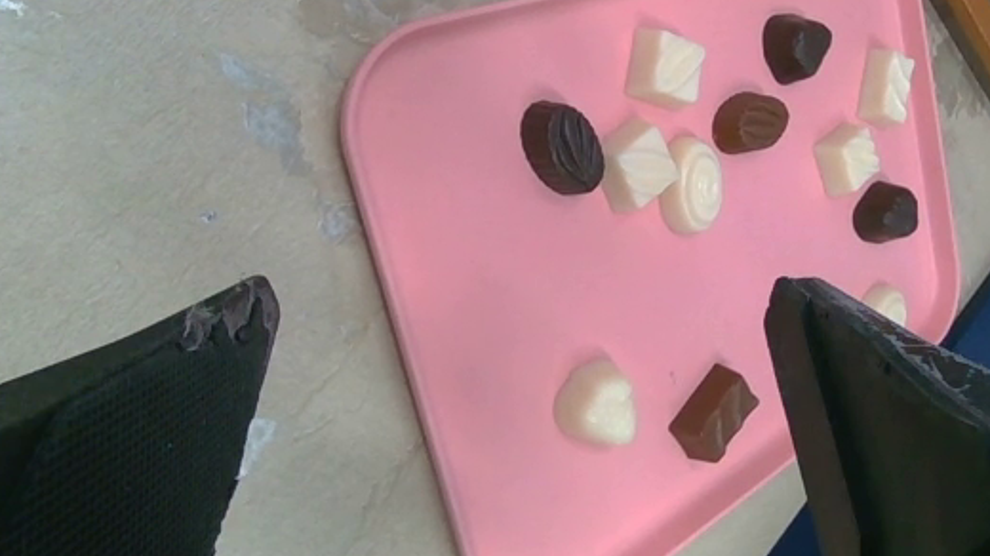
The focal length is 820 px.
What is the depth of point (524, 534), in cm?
28.9
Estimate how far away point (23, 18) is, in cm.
20.0
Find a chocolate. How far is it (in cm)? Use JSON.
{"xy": [554, 130], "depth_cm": 28.1}
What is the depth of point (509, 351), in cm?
28.4
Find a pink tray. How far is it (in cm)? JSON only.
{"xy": [537, 282], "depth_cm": 29.1}
